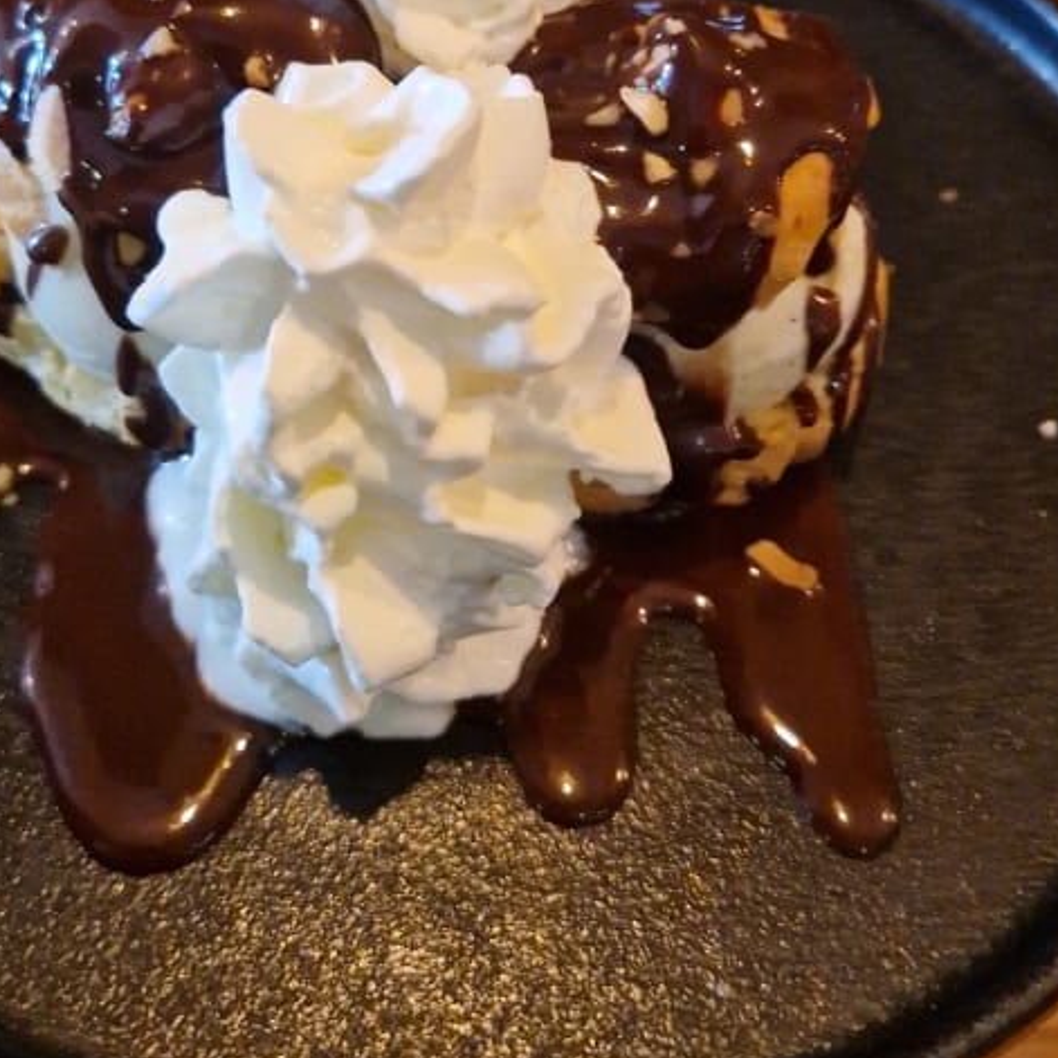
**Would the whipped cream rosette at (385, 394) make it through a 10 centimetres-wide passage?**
Yes.

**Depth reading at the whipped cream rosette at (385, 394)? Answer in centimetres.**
It's roughly 35.2 centimetres from the lens.

